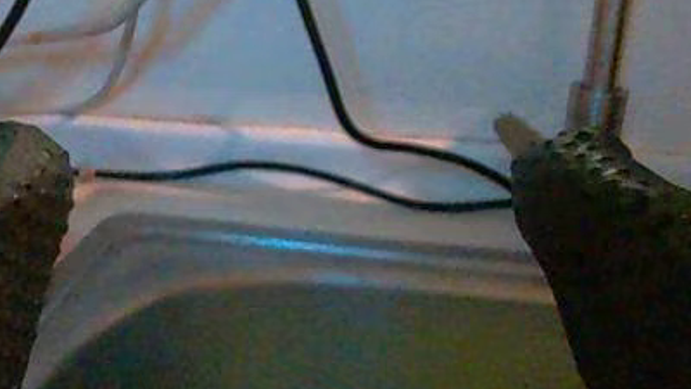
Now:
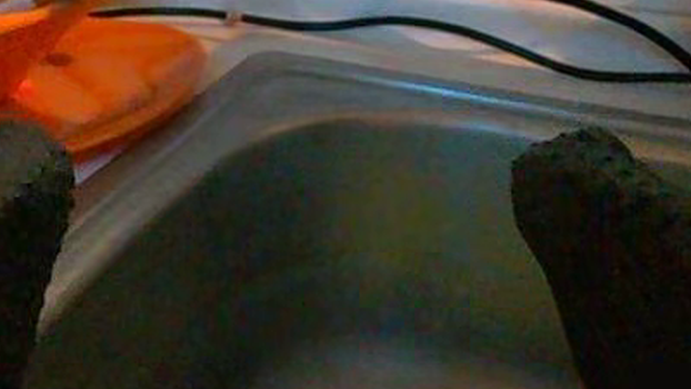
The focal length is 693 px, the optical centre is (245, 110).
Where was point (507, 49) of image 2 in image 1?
[354, 186]
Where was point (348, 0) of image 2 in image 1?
[199, 147]
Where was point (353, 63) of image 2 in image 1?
[207, 216]
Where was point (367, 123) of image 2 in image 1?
[220, 288]
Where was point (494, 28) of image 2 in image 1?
[340, 167]
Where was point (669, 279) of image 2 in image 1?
on the gripper
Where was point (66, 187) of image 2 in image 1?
on the gripper
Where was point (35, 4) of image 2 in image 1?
out of view
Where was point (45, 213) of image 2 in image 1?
on the gripper
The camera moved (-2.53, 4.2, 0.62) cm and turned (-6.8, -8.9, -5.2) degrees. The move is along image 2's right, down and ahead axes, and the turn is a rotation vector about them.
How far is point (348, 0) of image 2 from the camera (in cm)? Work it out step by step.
Match in image 1: (199, 147)
Lens distortion: small
Without the rotation = (199, 147) rotated by (6.8, 8.9, 5.2) degrees = (307, 65)
Shift in y = 65 − 0 = 65 px
Pixels from centre = 65 − 110 = -45 px
Depth = (focal length × move down − pixels from centre × move ahead) / shift = (693 × 4.2 − (-45) × 0.62) / 65 = (2910.6 − (-27.9)) / 65 = 2938.5 / 65 = 45.2 cm
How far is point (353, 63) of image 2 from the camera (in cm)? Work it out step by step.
Match in image 1: (207, 216)
Lens distortion: small
Without the rotation = (207, 216) rotated by (6.8, 8.9, 5.2) degrees = (309, 134)
Shift in y = 134 − 63 = 71 px
Pixels from centre = 134 − 110 = 24 px
Depth = (focal length × move down − pixels from centre × move ahead) / shift = (693 × 4.2 − 24 × 0.62) / 71 = (2910.6 − 14.88) / 71 = 2895.72 / 71 = 40.8 cm
